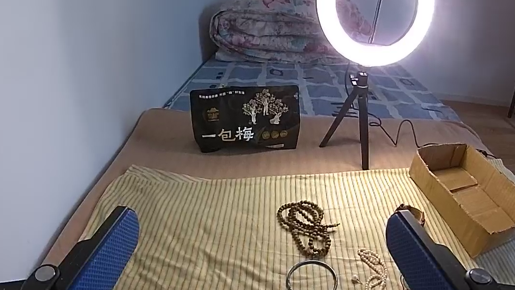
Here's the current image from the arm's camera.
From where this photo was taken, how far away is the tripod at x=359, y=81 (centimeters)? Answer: 59.2 centimeters
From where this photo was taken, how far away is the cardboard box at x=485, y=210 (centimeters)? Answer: 45.4 centimeters
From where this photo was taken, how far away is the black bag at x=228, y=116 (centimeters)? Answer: 63.7 centimeters
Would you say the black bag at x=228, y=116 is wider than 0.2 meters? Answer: no
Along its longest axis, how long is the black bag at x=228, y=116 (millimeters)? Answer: 235 millimeters
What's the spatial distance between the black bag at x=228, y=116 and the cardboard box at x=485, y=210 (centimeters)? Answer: 58.4 centimeters
